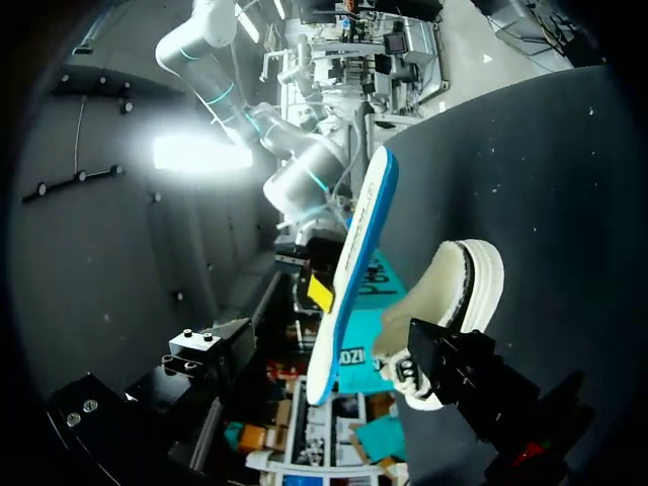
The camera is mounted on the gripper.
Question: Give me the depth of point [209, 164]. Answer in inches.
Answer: Approximately 83.0 in

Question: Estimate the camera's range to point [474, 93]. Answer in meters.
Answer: Approximately 0.845 m

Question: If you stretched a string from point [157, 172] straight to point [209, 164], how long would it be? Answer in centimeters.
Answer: Approximately 79.9 cm

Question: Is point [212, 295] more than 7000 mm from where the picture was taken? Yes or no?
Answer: No

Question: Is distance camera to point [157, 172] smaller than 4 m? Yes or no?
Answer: Yes

